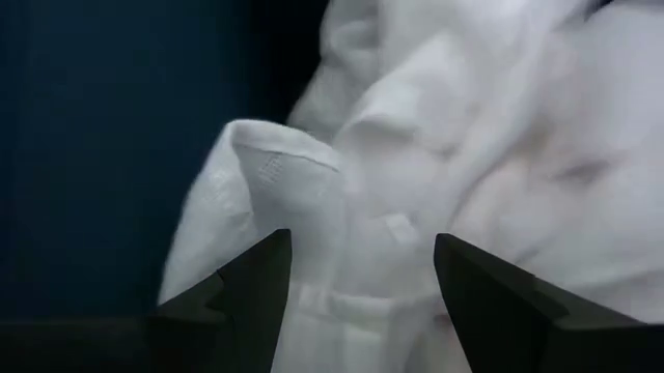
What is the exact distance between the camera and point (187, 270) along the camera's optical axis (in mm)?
97

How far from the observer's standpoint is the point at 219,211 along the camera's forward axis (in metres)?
0.099

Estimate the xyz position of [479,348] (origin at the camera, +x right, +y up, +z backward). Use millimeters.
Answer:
(35, -38, -80)

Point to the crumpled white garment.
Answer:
[415,197]

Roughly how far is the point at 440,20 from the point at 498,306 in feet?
0.408

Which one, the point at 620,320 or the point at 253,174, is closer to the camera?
the point at 620,320

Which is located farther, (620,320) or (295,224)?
(295,224)

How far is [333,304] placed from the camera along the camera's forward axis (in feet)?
0.366

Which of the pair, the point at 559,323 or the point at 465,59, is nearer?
the point at 559,323

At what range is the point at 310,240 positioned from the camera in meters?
0.111

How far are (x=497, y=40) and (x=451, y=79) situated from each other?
3.0cm

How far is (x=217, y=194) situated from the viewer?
0.099m

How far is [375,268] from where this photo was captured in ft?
0.383

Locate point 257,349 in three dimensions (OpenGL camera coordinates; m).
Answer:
(-0.017, -0.035, -0.073)

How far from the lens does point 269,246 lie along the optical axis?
90 mm

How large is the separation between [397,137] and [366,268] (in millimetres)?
50

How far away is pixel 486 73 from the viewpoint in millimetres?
145

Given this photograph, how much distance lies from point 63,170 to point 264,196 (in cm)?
6.5
